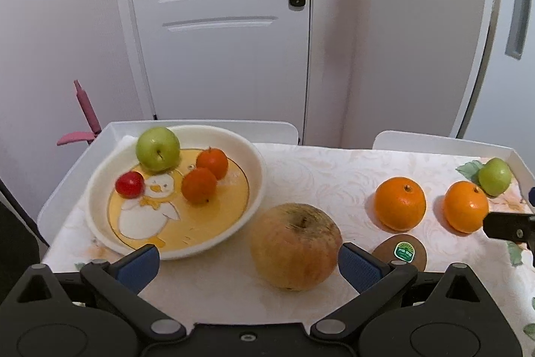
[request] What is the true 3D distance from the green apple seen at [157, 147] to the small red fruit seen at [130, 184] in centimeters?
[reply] I get 5.2 centimeters.
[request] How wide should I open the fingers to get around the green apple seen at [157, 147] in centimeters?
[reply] About 5.2 centimeters.
